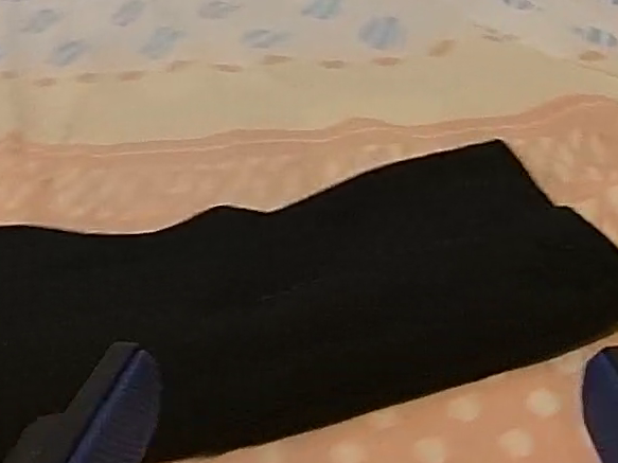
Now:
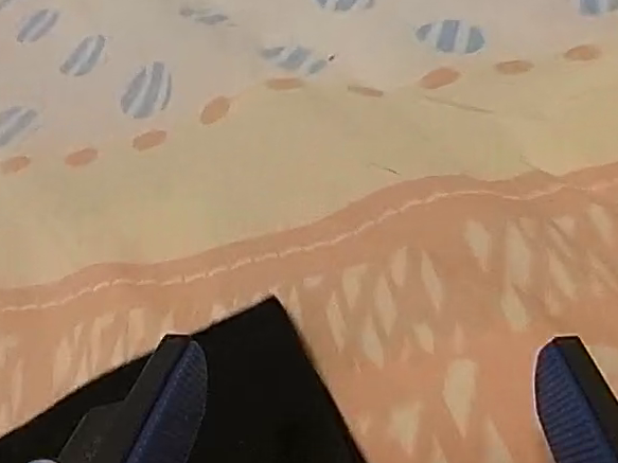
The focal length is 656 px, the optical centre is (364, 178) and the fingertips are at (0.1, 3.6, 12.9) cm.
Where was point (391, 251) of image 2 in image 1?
[570, 130]
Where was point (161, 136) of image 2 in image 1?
[396, 60]
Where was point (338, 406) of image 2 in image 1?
[546, 194]
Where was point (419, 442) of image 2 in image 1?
[596, 216]
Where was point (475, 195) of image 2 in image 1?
out of view
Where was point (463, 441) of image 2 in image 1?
out of view
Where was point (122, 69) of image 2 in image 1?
[358, 17]
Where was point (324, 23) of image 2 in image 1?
[509, 14]
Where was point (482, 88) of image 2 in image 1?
out of view
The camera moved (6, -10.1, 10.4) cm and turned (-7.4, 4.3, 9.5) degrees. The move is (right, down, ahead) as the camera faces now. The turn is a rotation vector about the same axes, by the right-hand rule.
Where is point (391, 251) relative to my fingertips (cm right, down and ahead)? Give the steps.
Same point in image 1: (570, 130)
Lens distortion: small
Without the rotation = (570, 130) rotated by (7.4, -4.3, -9.5) degrees = (503, 16)
Disparity in y = 16 - 251 = -235 px
Pixels from centre = 16 - 178 = -162 px
Depth = (focal length * move down - pixels from centre * move ahead) / disparity = (656 * (-10.1) - (-162) * 10.4) / (-235) = (-6625.6 - (-1684.8)) / (-235) = -4940.8 / (-235) = 21.0 cm
Right of the camera = (x - centre x) * depth / focal length = (391 - 364) * 21.0 / 656 = 0.9 cm
Down from the camera = (y - centre y) * depth / focal length = (251 - 178) * 21.0 / 656 = 2.3 cm
Offset = (right, down, depth) - fingertips = (0.9, 2.3, 21.0) - (0.1, 3.6, 12.9) = (0.8, -1.3, 8.1) cm
Is that point where the fingertips would close? no
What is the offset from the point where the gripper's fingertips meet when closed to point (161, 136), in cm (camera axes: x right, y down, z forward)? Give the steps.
Same point in image 1: (396, 60)
Lens distortion: small
Without the rotation = (396, 60) rotated by (7.4, -4.3, -9.5) degrees = (319, -29)
Disparity in y = -29 - 136 = -165 px
Pixels from centre = -29 - 178 = -207 px
Depth = (focal length * move down - pixels from centre * move ahead) / disparity = (656 * (-10.1) - (-207) * 10.4) / (-165) = (-6625.6 - (-2152.8)) / (-165) = -4472.8 / (-165) = 27.1 cm
Right of the camera: about -8.7 cm
Down from the camera: about -1.8 cm
Offset = (right, down, depth) - fingertips = (-8.7, -1.8, 27.1) - (0.1, 3.6, 12.9) = (-8.8, -5.4, 14.2) cm
Is that point where the fingertips would close? no
